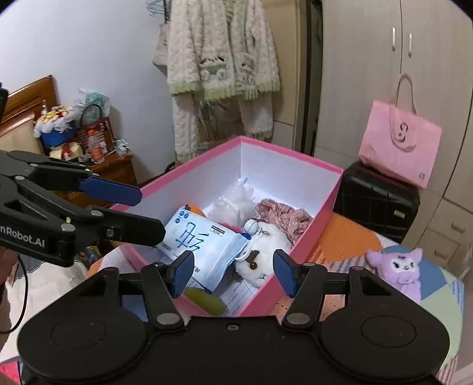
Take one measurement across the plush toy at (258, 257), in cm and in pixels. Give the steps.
Actual span ≈ 7.5 cm
Edge pixels: (243, 278), (279, 229)
Span in the image = √((279 - 243)² + (278 - 229)²) = 61 px
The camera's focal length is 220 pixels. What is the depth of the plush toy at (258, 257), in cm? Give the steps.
Distance from the camera = focal length × actual span / span in the image = 220 × 7.5 / 61 = 27.0 cm
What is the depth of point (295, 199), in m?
0.397
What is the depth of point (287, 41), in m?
0.876
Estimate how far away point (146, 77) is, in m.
1.194
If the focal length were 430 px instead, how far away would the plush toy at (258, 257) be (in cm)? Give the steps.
Distance from the camera = focal length × actual span / span in the image = 430 × 7.5 / 61 = 52.9 cm
